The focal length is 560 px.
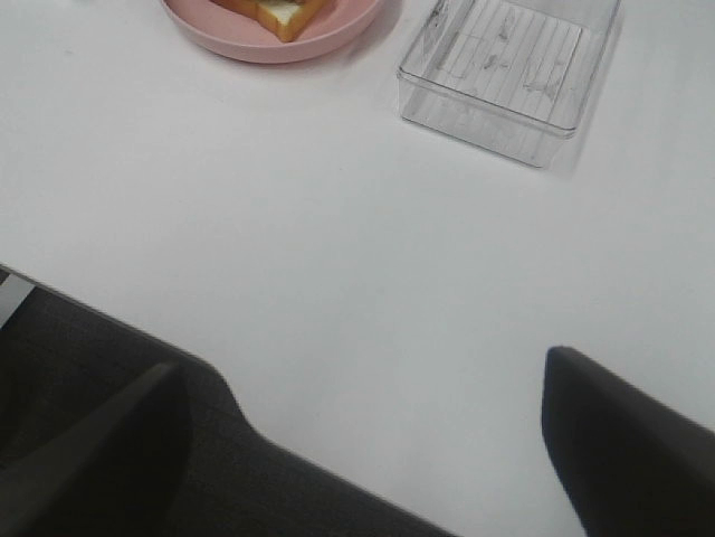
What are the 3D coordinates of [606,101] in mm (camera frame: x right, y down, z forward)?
(204, -120, 462)

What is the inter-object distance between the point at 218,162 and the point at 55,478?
1.182 feet

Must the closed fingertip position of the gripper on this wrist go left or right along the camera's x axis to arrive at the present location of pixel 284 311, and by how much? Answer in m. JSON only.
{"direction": "left", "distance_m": 0.048}

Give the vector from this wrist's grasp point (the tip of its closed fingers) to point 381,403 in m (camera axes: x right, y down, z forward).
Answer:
(0.014, 0.062, 0.217)

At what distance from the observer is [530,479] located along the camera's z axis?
32.0cm

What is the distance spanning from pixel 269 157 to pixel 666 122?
12.52 inches

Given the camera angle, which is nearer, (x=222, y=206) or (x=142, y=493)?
(x=142, y=493)

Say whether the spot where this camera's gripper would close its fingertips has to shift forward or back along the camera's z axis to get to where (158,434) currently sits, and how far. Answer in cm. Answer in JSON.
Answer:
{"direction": "back", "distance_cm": 1.8}

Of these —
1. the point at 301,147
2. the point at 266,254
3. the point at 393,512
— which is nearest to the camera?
the point at 393,512

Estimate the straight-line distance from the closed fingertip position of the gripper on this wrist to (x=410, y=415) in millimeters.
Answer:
227

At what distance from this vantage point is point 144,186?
0.404 m

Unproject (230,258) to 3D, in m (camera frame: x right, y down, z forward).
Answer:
(-0.086, 0.007, 0.379)

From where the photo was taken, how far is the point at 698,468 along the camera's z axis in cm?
7.3

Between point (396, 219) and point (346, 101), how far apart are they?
117 mm

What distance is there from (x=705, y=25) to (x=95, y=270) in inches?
21.71

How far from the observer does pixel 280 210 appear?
0.399 meters

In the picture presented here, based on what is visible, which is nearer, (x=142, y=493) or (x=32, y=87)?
(x=142, y=493)

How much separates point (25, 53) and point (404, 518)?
0.455 meters

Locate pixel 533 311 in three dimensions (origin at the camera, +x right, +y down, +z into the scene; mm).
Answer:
(116, 42, 370)

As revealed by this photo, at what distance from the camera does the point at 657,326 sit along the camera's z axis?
36.9 centimetres

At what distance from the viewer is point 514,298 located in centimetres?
37.4

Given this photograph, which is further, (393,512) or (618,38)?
(618,38)

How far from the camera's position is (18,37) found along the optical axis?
470 mm

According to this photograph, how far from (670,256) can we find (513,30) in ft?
0.777

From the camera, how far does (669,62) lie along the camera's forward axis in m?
0.486

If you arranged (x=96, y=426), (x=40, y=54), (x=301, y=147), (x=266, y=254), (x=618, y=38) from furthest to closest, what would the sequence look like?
(x=618, y=38) → (x=40, y=54) → (x=301, y=147) → (x=266, y=254) → (x=96, y=426)

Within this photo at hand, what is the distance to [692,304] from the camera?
1.240 ft
